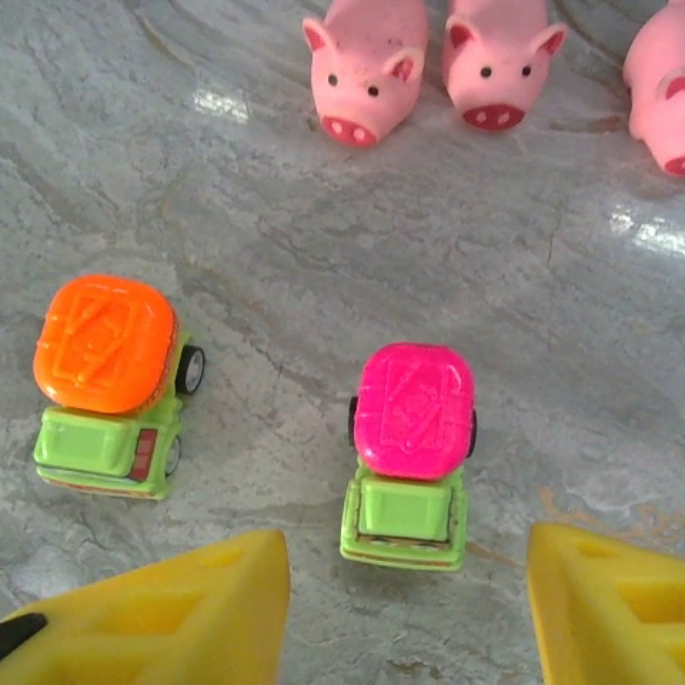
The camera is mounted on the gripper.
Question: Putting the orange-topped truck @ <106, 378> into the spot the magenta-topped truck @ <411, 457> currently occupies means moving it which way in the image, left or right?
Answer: right

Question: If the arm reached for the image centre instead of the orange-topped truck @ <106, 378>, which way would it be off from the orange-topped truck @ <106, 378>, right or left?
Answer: right

